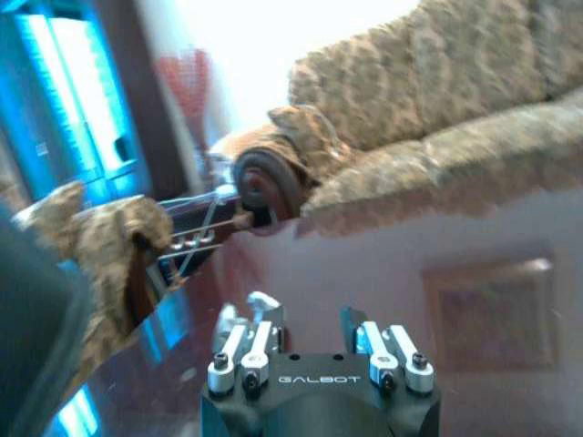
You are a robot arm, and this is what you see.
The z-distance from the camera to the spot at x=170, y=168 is 241 centimetres.
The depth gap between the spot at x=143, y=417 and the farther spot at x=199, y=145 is 189 centimetres.
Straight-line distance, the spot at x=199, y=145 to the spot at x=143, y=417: 206 centimetres.
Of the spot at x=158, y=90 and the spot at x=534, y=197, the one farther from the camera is the spot at x=158, y=90.
